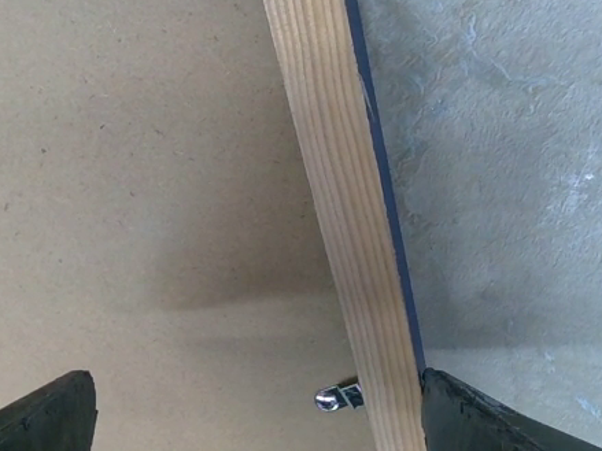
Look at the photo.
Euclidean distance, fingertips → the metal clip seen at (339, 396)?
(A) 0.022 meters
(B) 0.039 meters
(B)
